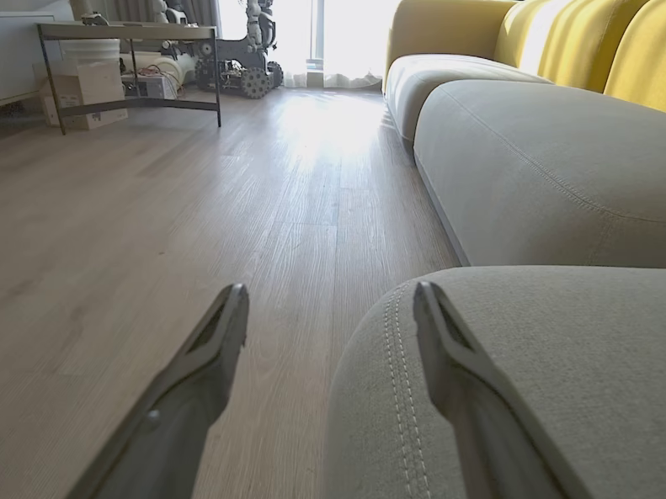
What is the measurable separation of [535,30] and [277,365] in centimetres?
197.0

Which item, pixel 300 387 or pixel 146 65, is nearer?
pixel 300 387

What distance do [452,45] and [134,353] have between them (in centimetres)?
246.3

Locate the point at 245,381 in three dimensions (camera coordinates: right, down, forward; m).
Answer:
(-0.141, 0.212, 0.684)

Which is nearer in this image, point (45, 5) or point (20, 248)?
point (20, 248)

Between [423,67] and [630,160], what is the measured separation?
128.0 centimetres

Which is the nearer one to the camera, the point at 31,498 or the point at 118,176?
the point at 31,498

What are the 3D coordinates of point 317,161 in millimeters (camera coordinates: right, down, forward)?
(-64, -361, 1720)

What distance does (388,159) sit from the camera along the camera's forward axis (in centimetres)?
179.9

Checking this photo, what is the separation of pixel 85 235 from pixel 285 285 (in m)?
0.589

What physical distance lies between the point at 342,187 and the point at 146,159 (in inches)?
32.80

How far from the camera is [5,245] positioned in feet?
3.423

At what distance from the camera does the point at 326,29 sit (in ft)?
11.250

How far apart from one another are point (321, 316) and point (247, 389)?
223 mm

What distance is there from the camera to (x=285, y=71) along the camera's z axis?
3.578 metres

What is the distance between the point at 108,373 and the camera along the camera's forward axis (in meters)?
0.694

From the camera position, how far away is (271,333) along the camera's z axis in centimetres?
79.5

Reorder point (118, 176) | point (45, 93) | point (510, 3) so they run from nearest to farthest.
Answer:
point (118, 176) → point (45, 93) → point (510, 3)

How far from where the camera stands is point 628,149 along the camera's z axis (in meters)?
0.640

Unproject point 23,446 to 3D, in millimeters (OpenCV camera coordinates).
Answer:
(-424, 270, 571)

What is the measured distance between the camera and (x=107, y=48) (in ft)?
6.838

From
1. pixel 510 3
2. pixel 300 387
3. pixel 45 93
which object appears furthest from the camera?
pixel 510 3

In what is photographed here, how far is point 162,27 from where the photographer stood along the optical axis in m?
1.874
